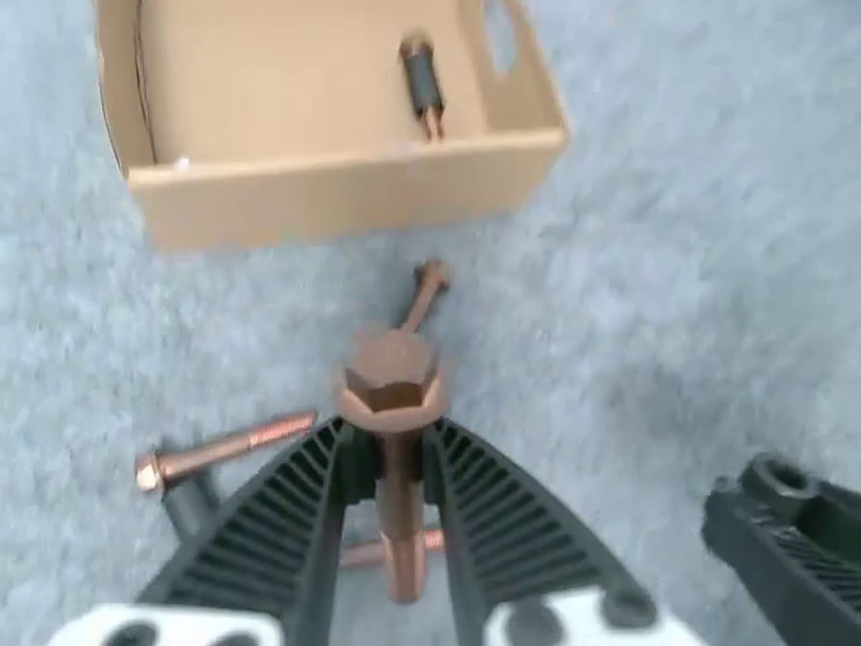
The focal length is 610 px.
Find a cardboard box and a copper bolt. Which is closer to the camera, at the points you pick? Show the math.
Cardboard box: at (351, 202), depth: about 28.1 cm
Copper bolt: at (392, 384), depth: about 10.6 cm
Depths: 10.6 < 28.1
Closer: copper bolt
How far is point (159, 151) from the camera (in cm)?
30.8
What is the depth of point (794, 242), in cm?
37.2
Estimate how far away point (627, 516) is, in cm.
29.6
